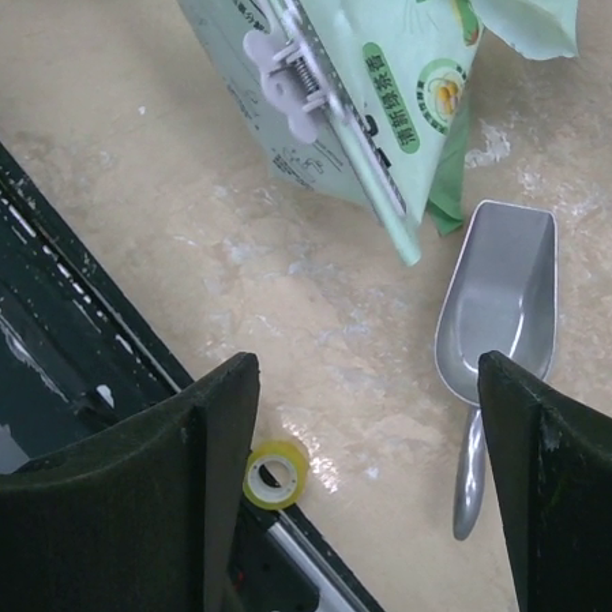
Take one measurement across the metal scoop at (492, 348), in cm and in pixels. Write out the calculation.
Real size: about 23.0 cm
Opposite edges: (458, 539), (519, 206)
Apparent size = sqrt((519 - 458)^2 + (539 - 206)^2) = 339 px
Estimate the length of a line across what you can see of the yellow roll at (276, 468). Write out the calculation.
Real size: about 4.9 cm
Opposite edges: (276, 440), (276, 509)
Apparent size = 509 - 440 = 69 px
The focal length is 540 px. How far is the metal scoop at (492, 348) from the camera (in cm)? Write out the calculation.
Depth = focal length * real size / apparent size = 540 * 23.0 / 339 = 36.6 cm
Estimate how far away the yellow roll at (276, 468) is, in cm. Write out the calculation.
Depth = focal length * real size / apparent size = 540 * 4.9 / 69 = 38.3 cm
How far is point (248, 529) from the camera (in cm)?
39.8
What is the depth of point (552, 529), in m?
0.09
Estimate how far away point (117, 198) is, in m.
0.39
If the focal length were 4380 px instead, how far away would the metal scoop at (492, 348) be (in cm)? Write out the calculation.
Depth = focal length * real size / apparent size = 4380 * 23.0 / 339 = 297.2 cm
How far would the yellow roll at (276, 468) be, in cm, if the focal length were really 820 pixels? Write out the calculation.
Depth = focal length * real size / apparent size = 820 * 4.9 / 69 = 58.2 cm
